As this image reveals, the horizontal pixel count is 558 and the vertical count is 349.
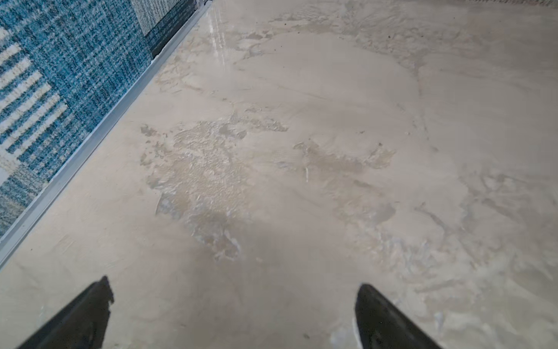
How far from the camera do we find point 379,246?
180 mm

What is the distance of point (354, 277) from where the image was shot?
17.0cm

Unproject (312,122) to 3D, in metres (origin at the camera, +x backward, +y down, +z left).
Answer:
(-0.228, -0.043, -0.027)

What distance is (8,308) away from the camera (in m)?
0.145

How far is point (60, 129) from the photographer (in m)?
0.237

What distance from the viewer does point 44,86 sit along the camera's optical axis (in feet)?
0.684

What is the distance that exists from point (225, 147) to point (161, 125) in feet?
0.222

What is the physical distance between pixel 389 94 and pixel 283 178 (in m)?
0.126

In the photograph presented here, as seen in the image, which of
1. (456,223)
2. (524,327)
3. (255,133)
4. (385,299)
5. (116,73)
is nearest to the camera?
(385,299)

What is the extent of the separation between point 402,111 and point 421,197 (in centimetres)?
7.5

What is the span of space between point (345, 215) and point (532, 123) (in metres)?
0.165

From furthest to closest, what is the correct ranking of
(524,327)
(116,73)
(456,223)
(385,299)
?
(116,73) > (456,223) > (524,327) > (385,299)

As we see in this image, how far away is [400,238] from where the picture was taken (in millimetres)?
183

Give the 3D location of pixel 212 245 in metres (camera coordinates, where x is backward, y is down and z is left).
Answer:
(-0.173, 0.044, 0.046)

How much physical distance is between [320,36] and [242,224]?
0.219 m

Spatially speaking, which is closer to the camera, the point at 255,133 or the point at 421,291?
the point at 421,291

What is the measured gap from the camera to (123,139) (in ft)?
0.701

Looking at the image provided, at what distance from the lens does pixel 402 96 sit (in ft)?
0.802

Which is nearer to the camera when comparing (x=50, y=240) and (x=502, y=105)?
(x=50, y=240)

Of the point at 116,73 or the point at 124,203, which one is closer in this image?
the point at 124,203

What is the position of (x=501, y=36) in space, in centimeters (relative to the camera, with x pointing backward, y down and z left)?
(-28.6, -12.8, -21.3)

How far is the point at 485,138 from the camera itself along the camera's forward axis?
224 mm

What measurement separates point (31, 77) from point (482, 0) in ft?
1.569
